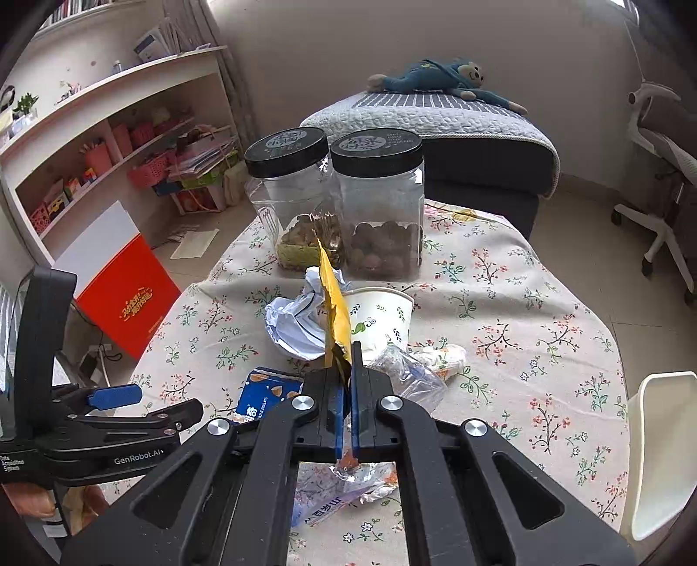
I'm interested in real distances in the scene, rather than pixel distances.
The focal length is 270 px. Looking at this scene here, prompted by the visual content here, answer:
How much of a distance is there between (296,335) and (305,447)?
0.16 meters

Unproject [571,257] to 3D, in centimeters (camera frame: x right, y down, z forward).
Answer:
(70.5, -8.8, 63.2)

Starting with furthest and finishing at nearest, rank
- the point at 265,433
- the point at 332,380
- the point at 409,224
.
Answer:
the point at 409,224, the point at 332,380, the point at 265,433

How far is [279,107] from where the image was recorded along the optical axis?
101.4 cm

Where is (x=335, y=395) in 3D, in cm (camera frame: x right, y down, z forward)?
(-0.5, 3.7, 8.6)

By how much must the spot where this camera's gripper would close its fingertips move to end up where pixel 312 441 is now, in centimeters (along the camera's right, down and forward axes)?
(-1.1, 0.8, -6.2)

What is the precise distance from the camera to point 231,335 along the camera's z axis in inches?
11.64

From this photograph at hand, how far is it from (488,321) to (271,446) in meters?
0.27

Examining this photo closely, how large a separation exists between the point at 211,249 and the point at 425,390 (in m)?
0.94

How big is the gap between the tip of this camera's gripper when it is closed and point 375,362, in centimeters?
7.1

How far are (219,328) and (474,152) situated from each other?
520mm

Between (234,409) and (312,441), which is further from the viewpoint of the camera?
(234,409)

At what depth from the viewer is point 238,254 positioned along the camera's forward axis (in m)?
0.40

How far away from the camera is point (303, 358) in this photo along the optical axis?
22.2 centimetres

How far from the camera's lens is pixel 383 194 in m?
0.24

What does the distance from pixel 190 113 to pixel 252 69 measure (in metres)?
0.37

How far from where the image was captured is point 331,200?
0.27m

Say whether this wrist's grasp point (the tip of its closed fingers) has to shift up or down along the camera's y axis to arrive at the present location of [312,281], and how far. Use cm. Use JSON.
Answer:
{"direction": "up", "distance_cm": 3.9}

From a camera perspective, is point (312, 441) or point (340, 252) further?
point (340, 252)

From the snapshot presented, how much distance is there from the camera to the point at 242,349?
28.1cm

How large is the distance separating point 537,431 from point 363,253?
26.7 cm

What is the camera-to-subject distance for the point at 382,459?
6.7cm

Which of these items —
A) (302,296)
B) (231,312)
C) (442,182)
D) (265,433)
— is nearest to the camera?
(265,433)

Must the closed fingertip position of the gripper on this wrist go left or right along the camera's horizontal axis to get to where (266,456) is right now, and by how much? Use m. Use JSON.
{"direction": "left", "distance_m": 0.022}

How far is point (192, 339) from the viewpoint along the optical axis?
298 mm

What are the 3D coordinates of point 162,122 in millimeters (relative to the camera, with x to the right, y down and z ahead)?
(-813, -710, 798)

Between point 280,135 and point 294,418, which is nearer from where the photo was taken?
point 294,418
